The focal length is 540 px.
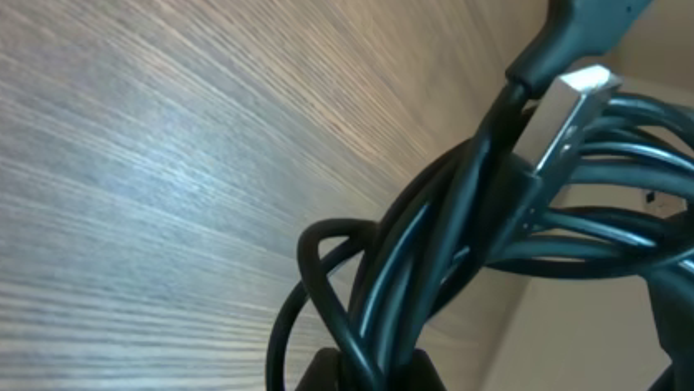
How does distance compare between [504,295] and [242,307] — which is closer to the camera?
[242,307]

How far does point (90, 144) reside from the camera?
0.729 ft

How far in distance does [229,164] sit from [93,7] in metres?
0.102

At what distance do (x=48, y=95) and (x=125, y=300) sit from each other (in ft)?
0.347

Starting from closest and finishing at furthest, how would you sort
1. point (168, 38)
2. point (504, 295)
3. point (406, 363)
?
point (406, 363) → point (168, 38) → point (504, 295)

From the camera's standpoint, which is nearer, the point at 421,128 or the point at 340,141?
the point at 340,141

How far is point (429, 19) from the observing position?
38.4 cm

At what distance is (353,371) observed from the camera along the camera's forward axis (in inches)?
3.46

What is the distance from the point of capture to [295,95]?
305 mm

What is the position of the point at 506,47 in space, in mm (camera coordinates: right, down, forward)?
(151, -141, 500)

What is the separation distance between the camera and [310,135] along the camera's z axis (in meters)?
0.326

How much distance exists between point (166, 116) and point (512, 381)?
772 millimetres

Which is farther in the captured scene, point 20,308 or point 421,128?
point 421,128

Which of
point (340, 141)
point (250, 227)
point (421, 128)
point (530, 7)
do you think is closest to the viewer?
point (250, 227)

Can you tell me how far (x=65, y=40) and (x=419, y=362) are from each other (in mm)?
183

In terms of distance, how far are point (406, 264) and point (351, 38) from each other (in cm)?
24.8

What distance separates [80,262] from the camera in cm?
23.7

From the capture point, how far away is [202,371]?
324 mm

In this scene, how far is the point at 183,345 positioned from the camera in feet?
0.997

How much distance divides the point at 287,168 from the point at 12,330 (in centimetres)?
15.6

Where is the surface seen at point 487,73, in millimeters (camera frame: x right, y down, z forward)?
(130, -113, 489)

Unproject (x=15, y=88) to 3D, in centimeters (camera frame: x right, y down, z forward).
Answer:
(-11.7, -3.8, 19.4)

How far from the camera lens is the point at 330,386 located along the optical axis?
7.8 cm
